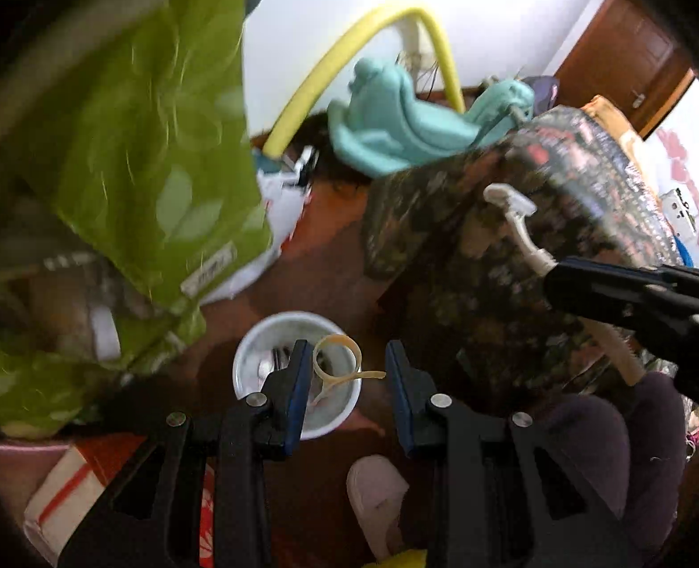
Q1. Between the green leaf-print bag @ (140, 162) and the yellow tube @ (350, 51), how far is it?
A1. My estimate is 28.3 in.

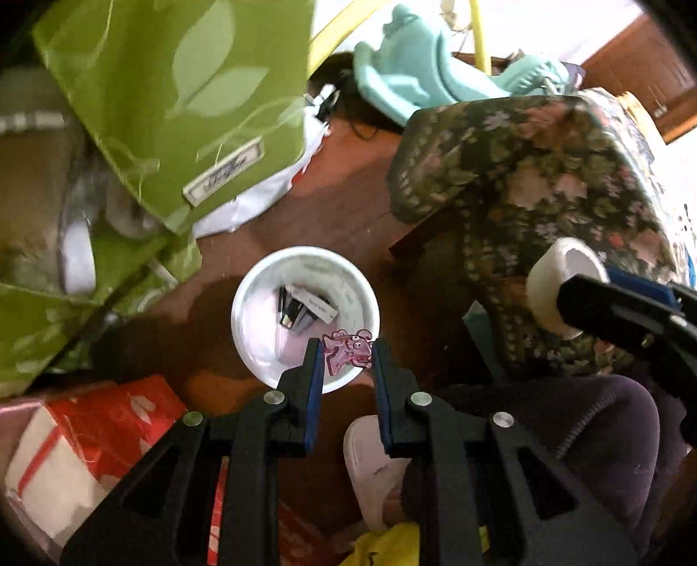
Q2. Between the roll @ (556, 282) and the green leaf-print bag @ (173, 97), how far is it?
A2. My estimate is 6.6 in.

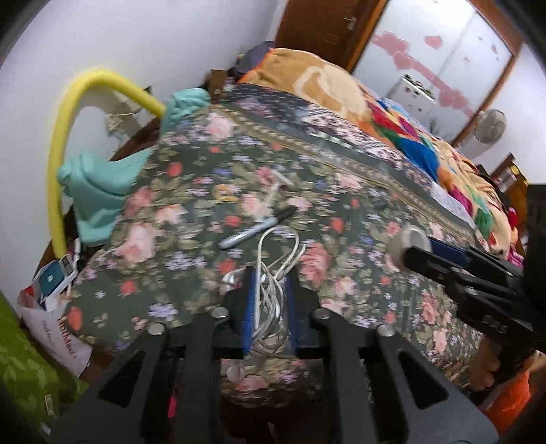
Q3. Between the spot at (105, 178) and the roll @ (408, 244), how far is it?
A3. My estimate is 28.1 in.

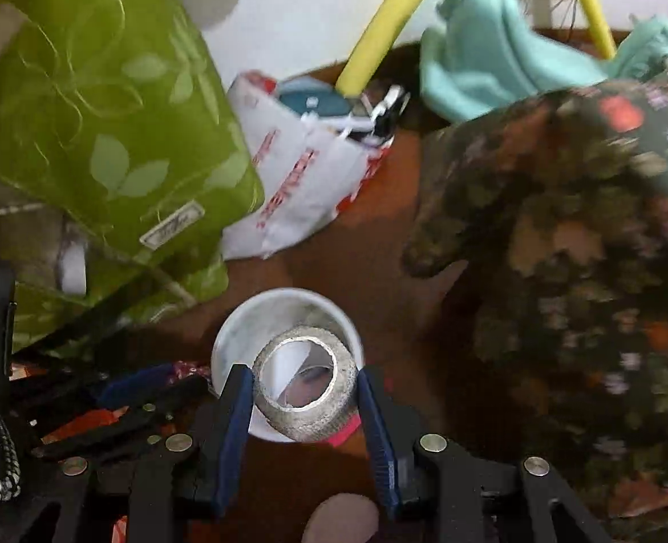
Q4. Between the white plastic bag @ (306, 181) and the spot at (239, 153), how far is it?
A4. My estimate is 11.1 in.

